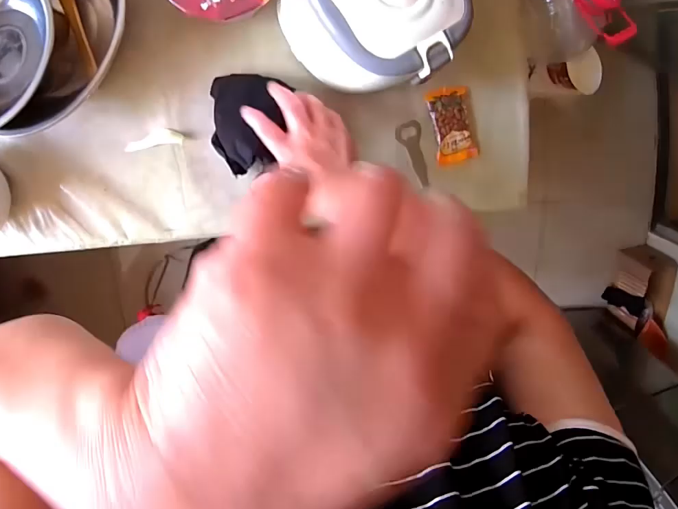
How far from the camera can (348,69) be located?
43.1 centimetres

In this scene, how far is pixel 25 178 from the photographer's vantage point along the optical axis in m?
0.471

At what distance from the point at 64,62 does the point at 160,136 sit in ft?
0.560

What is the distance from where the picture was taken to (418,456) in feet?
0.312

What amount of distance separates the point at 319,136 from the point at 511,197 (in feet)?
1.192

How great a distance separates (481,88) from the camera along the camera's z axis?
0.558 metres

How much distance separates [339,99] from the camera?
0.529 m

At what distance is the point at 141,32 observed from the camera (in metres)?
0.446

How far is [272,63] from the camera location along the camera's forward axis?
1.618 ft

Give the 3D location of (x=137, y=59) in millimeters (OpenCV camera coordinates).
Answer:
(-248, -253, 457)

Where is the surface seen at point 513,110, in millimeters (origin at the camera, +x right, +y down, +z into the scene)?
(275, -209, 580)

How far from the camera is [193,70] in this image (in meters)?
0.478

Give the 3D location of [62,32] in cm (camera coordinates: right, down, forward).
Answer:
(-33.6, -28.7, 39.9)

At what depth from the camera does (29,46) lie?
13.72 inches
